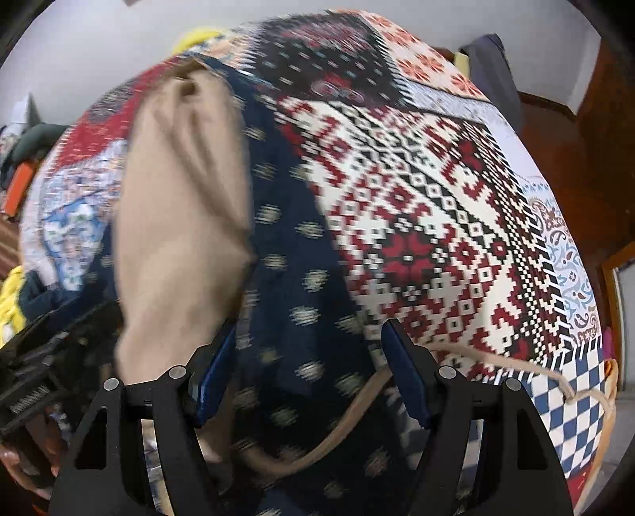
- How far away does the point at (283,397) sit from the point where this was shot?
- 10.1 cm
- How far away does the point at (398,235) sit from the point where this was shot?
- 15.0 cm
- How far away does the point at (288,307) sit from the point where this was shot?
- 11.1 cm
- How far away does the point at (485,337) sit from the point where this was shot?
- 11.7 cm
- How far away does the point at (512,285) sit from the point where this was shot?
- 12.1 cm
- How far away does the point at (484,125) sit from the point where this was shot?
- 16.5 cm
